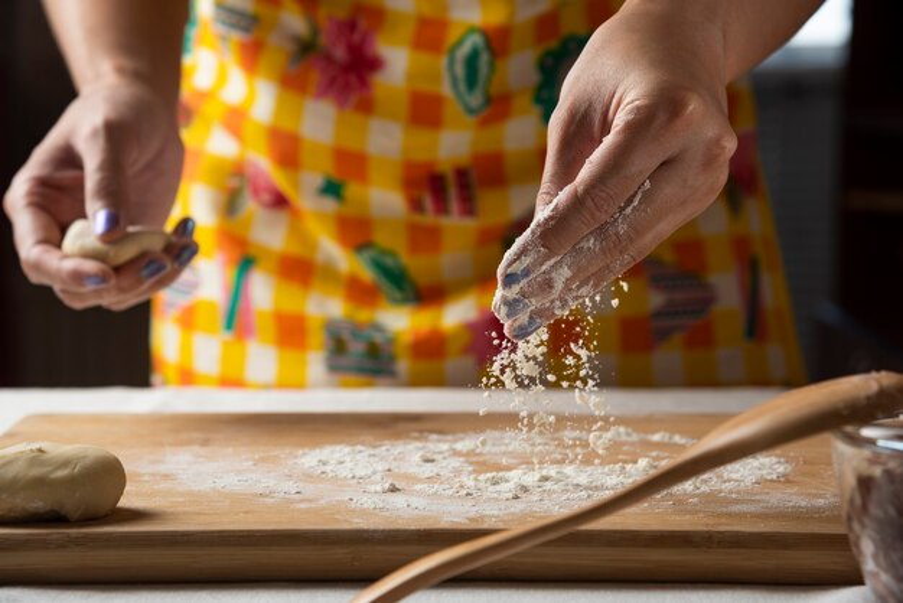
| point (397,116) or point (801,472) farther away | Point (397,116) |
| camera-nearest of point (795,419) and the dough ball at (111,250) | Point (795,419) |
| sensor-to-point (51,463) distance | 80 centimetres |
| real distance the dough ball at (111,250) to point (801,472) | 37 centimetres |
